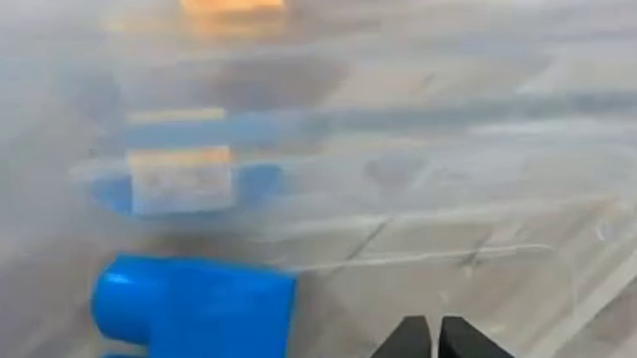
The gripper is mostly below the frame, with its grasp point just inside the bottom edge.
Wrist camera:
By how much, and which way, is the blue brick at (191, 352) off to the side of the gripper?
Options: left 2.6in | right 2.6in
left 2.6in
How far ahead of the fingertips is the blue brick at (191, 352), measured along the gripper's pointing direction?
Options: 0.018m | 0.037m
0.037m
